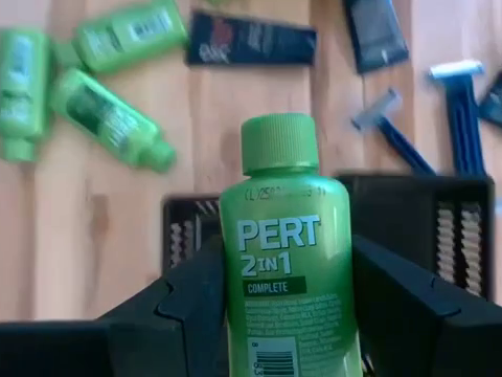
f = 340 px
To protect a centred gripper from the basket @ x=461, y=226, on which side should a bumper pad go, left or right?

right

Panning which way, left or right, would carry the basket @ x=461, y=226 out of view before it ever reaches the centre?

left

